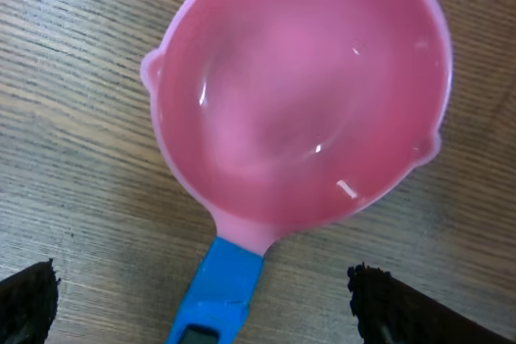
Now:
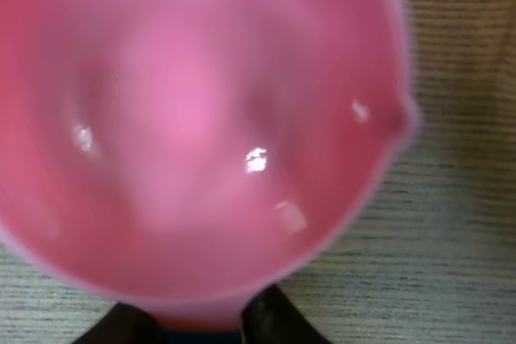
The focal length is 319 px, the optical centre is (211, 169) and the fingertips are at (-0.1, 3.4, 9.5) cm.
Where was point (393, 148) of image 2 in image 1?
[418, 163]
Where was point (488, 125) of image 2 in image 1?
[479, 156]
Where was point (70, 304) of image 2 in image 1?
[138, 221]
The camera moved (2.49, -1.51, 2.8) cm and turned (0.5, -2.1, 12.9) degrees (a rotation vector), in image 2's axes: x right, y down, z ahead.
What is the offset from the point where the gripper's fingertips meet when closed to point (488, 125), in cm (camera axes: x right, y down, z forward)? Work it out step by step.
Same point in image 1: (479, 156)
Lens distortion: small
Without the rotation = (479, 156) rotated by (-0.5, 2.1, -12.9) degrees = (489, 96)
Disparity in y = 96 - 125 = -29 px
Pixels from centre = 96 - 169 = -73 px
Depth = (focal length * move down - pixels from centre * move ahead) / disparity = (319 * (-1.51) - (-73) * 2.8) / (-29) = (-481.69 - (-204.4)) / (-29) = -277.29 / (-29) = 9.6 cm
Right of the camera = (x - centre x) * depth / focal length = (488 - 211) * 9.6 / 319 = 8.3 cm
Down from the camera = (y - centre y) * depth / focal length = (125 - 169) * 9.6 / 319 = -1.3 cm
Offset = (right, down, depth) - fingertips = (8.3, -1.3, 9.6) - (-0.1, 3.4, 9.5) = (8.4, -4.7, 0.1) cm
Between the fingers? no
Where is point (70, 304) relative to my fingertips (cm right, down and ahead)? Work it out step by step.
Same point in image 1: (138, 221)
Lens distortion: small
Without the rotation = (138, 221) rotated by (-0.5, 2.1, -12.9) degrees = (164, 237)
Disparity in x = 164 - 70 = 94 px
Pixels from centre = 164 - 211 = -47 px
Depth = (focal length * move right - pixels from centre * move ahead) / disparity = (319 * 2.49 - (-47) * 2.8) / 94 = (794.31 - (-131.6)) / 94 = 925.91 / 94 = 9.9 cm
Right of the camera = (x - centre x) * depth / focal length = (70 - 211) * 9.9 / 319 = -4.4 cm
Down from the camera = (y - centre y) * depth / focal length = (304 - 169) * 9.9 / 319 = 4.2 cm
Offset = (right, down, depth) - fingertips = (-4.4, 4.2, 9.9) - (-0.1, 3.4, 9.5) = (-4.3, 0.8, 0.4) cm
Between the fingers? maybe
